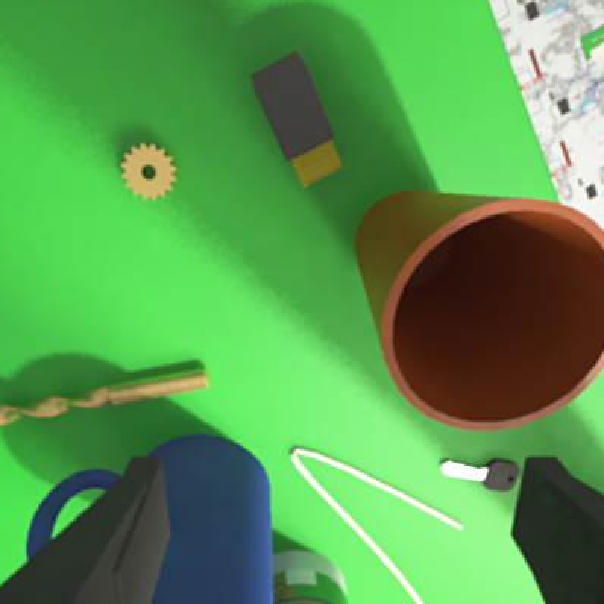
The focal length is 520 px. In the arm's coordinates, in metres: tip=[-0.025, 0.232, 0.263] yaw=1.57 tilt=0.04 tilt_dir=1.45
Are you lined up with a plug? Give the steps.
Plug: at (296, 117)
Spot straight below the gripper: (293, 267)
Offset right in the picture ≈ 0.001 m
Offset up in the picture ≈ 0.067 m
Picture right, in the arm's axes = (cos(yaw), sin(yaw)) = (cos(1.57), sin(1.57)) = (0.001, 1.000)
Picture up, in the arm's axes = (-sin(yaw), cos(yaw)) = (-1.000, 0.001)
Move = offset right × picture right + offset up × picture up = 0.001 × (0.001, 1.000) + 0.067 × (-1.000, 0.001) = (-0.067, 0.001) m
Target = tip + move = (-0.025, 0.232) + (-0.067, 0.001) = (-0.092, 0.233) m
Length of the move = √((-0.067)² + 0.001²) = 0.067 m
Lined up (within 0.02 m)? 0.067 ≥ 0.02, so no
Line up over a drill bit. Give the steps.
Drill bit: at (108, 395)
Spot straight below the gripper: (293, 267)
Offset right in the picture ≈ -0.097 m
Offset up in the picture ≈ -0.065 m
Picture right, in the arm's axes = (cos(yaw), sin(yaw)) = (cos(1.57), sin(1.57)) = (0.001, 1.000)
Picture up, in the arm's axes = (-sin(yaw), cos(yaw)) = (-1.000, 0.001)
Move = offset right × picture right + offset up × picture up = -0.097 × (0.001, 1.000) + (-0.065) × (-1.000, 0.001) = (0.065, -0.097) m
Target = tip + move = (-0.025, 0.232) + (0.065, -0.097) = (0.040, 0.135) m
Length of the move = √(0.065² + (-0.097)²) = 0.117 m
Lined up before the move (within 0.02 m)? 0.117 ≥ 0.02, so no
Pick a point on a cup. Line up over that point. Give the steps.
Cup: at (490, 302)
Spot straight below the gripper: (293, 267)
Offset right in the picture ≈ 0.077 m
Offset up in the picture ≈ -0.003 m
Picture right, in the arm's axes = (cos(yaw), sin(yaw)) = (cos(1.57), sin(1.57)) = (0.001, 1.000)
Picture up, in the arm's axes = (-sin(yaw), cos(yaw)) = (-1.000, 0.001)
Move = offset right × picture right + offset up × picture up = 0.077 × (0.001, 1.000) + (-0.003) × (-1.000, 0.001) = (0.003, 0.077) m
Target = tip + move = (-0.025, 0.232) + (0.003, 0.077) = (-0.022, 0.309) m
Length of the move = √(0.003² + 0.077²) = 0.077 m
Lined up before the move (within 0.02 m)? 0.077 ≥ 0.02, so no
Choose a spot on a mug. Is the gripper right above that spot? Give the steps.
Mug: at (199, 572)
Spot straight below the gripper: (293, 267)
Offset right in the picture ≈ -0.042 m
Offset up in the picture ≈ -0.097 m
Picture right, in the arm's axes = (cos(yaw), sin(yaw)) = (cos(1.57), sin(1.57)) = (0.001, 1.000)
Picture up, in the arm's axes = (-sin(yaw), cos(yaw)) = (-1.000, 0.001)
Move = offset right × picture right + offset up × picture up = -0.042 × (0.001, 1.000) + (-0.097) × (-1.000, 0.001) = (0.097, -0.042) m
Target = tip + move = (-0.025, 0.232) + (0.097, -0.042) = (0.072, 0.190) m
Length of the move = √(0.097² + (-0.042)²) = 0.106 m
Lined up (within 0.02 m)? 0.106 ≥ 0.02, so no
